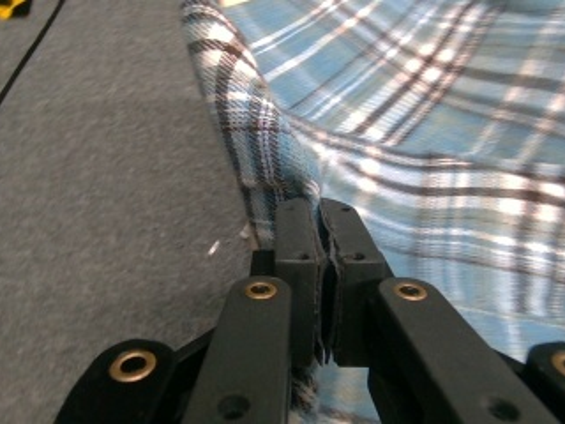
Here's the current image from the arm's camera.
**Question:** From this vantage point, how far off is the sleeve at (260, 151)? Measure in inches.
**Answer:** Approx. 4.2 in

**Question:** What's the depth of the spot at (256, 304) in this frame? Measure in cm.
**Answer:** Approx. 6.9 cm

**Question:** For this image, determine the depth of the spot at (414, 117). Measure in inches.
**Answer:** Approx. 6.5 in

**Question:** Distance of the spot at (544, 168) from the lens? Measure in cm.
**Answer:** Approx. 13.9 cm

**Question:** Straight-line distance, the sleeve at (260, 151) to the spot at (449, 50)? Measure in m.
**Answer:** Approx. 0.125 m

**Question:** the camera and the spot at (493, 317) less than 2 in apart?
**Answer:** No

